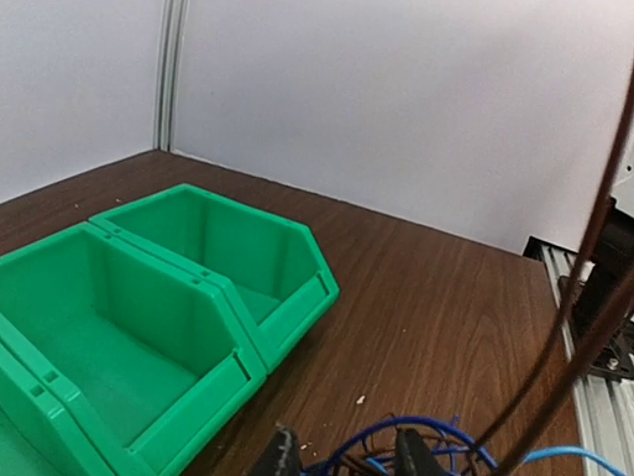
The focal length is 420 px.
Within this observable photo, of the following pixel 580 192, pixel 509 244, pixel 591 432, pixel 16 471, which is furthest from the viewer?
pixel 509 244

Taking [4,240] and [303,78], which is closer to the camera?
[4,240]

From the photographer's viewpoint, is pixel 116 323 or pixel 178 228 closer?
pixel 116 323

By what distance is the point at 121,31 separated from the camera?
0.591m

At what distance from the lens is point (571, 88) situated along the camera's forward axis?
49.7 cm

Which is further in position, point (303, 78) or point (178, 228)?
point (303, 78)

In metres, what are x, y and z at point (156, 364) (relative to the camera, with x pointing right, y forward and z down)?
(-0.119, 0.283, 0.092)

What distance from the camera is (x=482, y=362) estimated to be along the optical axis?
0.340 meters

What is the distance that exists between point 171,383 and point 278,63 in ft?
1.787

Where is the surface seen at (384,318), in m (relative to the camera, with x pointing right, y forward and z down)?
(0.064, 0.385, 0.076)

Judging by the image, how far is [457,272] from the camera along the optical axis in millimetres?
488

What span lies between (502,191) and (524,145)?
0.259 ft

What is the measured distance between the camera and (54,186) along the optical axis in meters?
0.529

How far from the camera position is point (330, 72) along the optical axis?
62.2cm

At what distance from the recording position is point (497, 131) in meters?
0.562

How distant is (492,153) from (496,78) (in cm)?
11.4

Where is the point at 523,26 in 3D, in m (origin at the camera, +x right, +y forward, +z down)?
(0.291, 0.491, -0.303)

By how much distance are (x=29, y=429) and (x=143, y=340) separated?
12.4cm

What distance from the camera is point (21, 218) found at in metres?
0.435

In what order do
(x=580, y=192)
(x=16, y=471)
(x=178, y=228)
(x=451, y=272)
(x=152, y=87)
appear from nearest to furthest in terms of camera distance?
(x=16, y=471), (x=178, y=228), (x=451, y=272), (x=580, y=192), (x=152, y=87)

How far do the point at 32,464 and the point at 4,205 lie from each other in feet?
1.331

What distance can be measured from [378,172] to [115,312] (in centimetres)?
46.1

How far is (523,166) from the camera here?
0.566 metres
